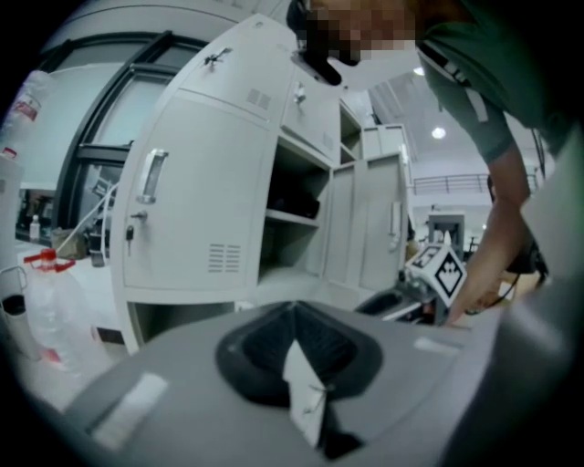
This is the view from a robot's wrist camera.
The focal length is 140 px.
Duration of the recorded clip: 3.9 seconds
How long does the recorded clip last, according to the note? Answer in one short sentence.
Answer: The clip lasts 3.9 seconds.
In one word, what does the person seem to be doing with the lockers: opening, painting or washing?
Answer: Opening
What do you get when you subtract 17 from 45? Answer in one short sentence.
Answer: Subtracting 17 from 45 gives 28.
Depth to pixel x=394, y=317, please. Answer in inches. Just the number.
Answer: 5.7
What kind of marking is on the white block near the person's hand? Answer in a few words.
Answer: Black-and-white square marker pattern
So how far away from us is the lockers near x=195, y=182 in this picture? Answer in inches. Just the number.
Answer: 9.2
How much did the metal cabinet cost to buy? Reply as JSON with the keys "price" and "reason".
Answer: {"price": null, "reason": "The photo can't tell what the cabinet cost."}
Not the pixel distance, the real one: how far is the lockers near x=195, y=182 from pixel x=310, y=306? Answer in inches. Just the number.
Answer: 11.7
